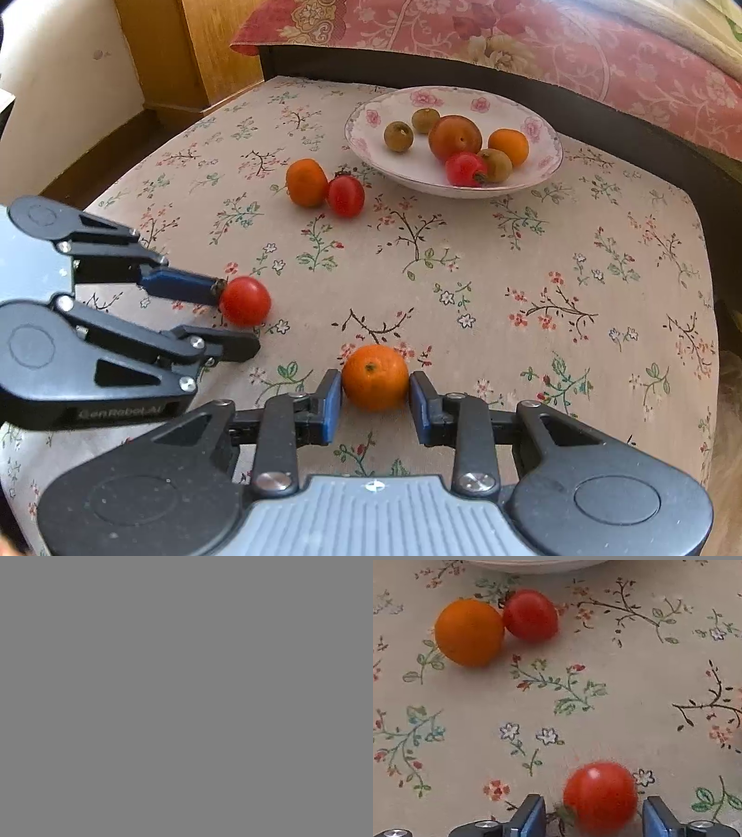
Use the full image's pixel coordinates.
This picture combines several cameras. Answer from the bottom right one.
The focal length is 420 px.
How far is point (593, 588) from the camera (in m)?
0.252
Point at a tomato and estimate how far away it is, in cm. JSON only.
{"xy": [600, 797], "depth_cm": 14.6}
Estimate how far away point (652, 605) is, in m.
0.242
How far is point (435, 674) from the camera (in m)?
0.218
